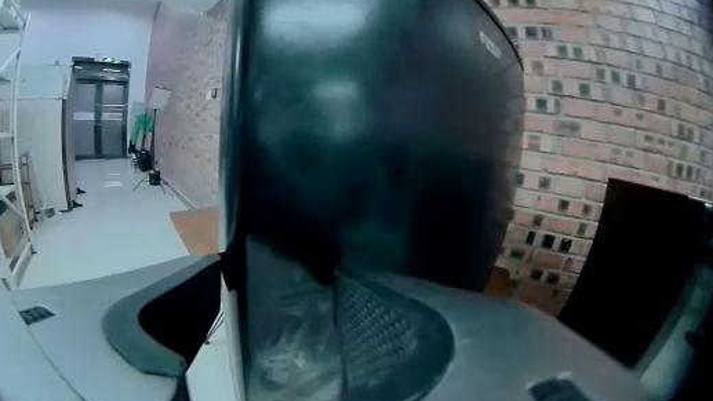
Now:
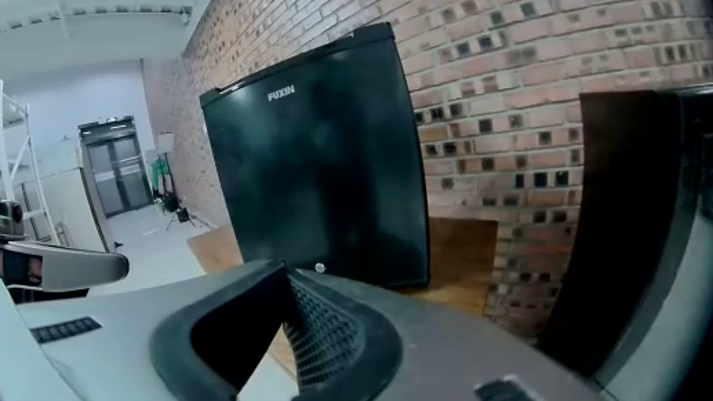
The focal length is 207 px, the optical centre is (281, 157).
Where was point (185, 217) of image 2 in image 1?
[157, 180]
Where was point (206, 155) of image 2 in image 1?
[200, 123]
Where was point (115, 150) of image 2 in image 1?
[102, 93]
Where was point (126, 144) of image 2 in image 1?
[115, 89]
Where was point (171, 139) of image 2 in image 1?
[165, 97]
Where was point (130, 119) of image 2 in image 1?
[126, 64]
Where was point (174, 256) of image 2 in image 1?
[137, 220]
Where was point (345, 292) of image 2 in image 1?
on the gripper
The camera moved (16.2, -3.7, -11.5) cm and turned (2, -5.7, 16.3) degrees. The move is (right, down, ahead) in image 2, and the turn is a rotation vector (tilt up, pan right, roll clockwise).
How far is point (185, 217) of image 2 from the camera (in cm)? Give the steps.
In image 1: (157, 180)
Lens distortion: too large to triangulate
Depth by eye: about 386.8 cm
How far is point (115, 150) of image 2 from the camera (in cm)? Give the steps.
In image 1: (102, 93)
Lens distortion: too large to triangulate
Depth by eye: about 426.8 cm
